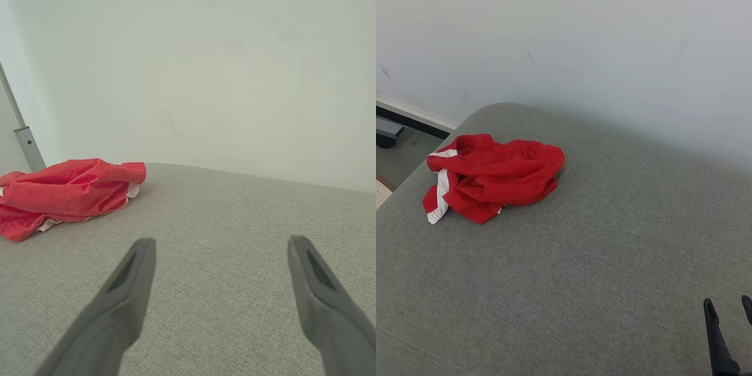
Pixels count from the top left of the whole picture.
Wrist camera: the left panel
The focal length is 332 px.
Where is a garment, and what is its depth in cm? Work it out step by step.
Location: (61, 196)
Endpoints: (46, 168), (63, 223)
Apparent size = sqrt((63 - 46)^2 + (223 - 168)^2) = 58 px
Real size: about 7.1 cm
Distance from the camera = focal length * real size / apparent size = 332 * 7.1 / 58 = 40.6 cm
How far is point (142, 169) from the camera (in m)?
0.439
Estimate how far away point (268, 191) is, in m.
0.420
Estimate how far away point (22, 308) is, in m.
0.293
